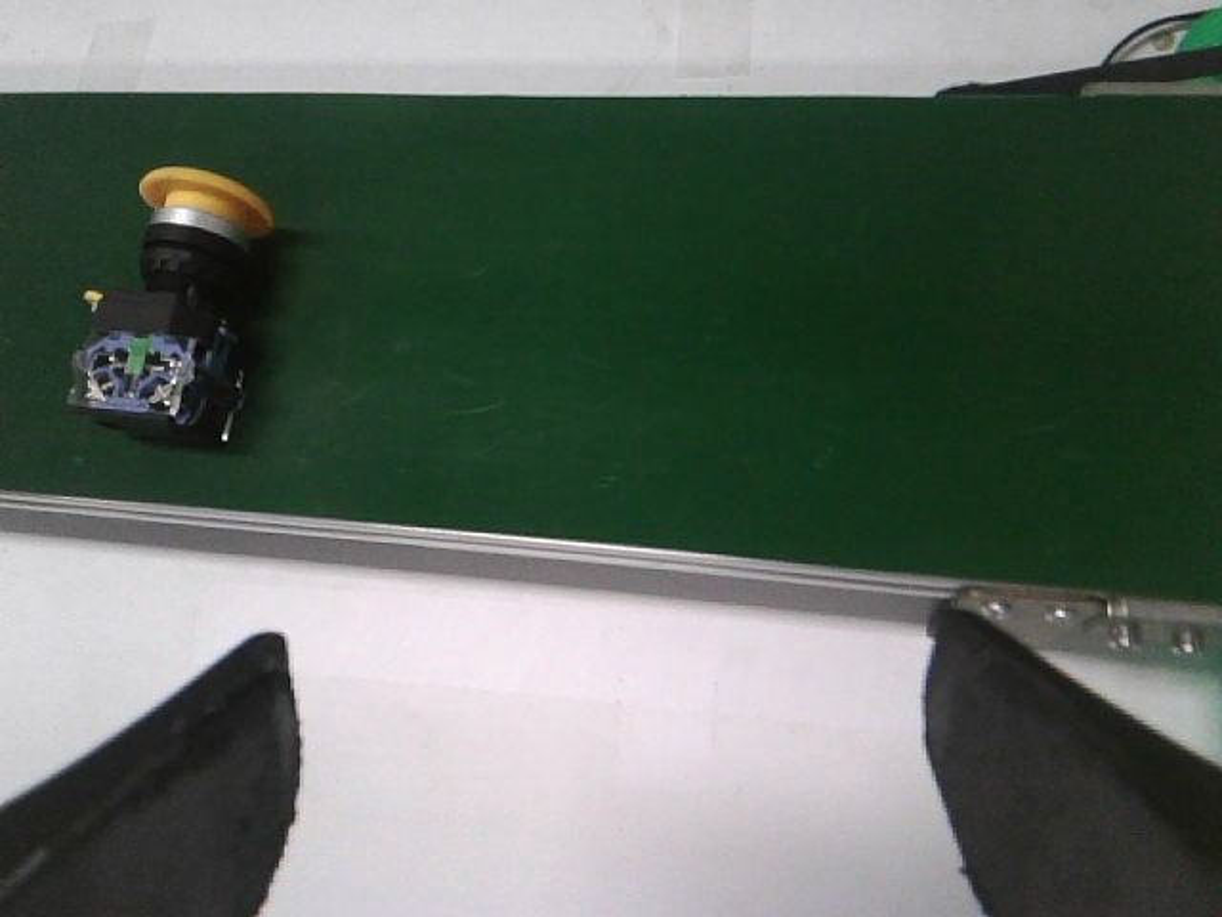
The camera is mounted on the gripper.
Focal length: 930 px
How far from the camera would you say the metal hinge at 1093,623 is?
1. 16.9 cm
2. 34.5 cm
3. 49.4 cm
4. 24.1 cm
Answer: 4.
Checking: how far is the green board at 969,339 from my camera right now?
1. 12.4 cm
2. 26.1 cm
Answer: 2.
